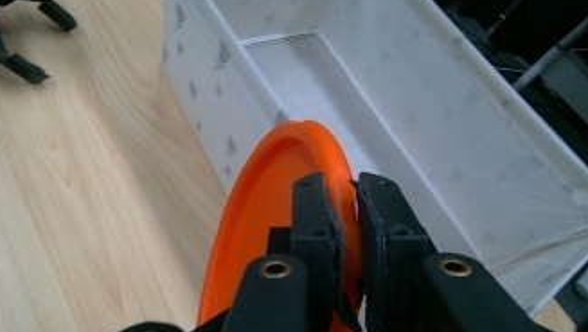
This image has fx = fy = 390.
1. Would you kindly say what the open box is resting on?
The open box is resting on a light wood-grain surface.
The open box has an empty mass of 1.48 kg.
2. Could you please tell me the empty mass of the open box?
The empty mass of the open box is 1.48 kg.
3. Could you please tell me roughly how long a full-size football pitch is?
About 105 metres
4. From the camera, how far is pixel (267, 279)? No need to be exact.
Around 7 centimetres
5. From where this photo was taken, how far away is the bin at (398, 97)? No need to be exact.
Around 56 centimetres
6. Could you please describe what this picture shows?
A black gripper holds an orange round, plate-like object beside an open white box on a light wood-grain surface.
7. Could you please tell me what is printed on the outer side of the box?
Small grey tree shapes
